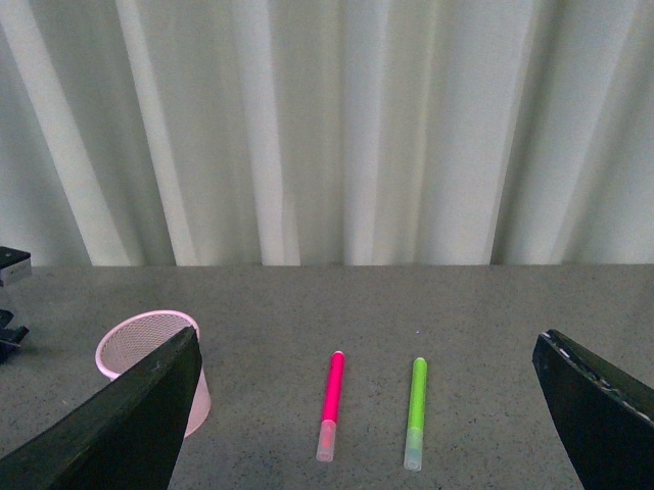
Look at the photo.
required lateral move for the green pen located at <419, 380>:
right
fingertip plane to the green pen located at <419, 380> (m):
0.236
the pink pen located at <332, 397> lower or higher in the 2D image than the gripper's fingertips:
lower
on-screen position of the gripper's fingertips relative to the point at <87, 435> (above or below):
above
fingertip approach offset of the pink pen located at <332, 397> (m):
0.213
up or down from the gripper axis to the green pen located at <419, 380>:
down
